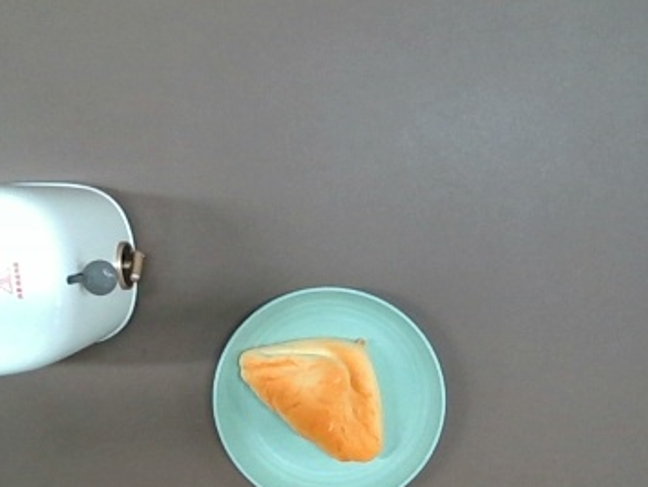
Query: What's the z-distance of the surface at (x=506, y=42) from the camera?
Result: About 59.2 centimeters
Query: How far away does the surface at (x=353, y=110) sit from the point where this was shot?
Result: About 60.1 centimeters
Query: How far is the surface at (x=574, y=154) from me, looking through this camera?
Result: About 59.4 centimeters
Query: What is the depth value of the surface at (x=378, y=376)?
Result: About 60.3 centimeters
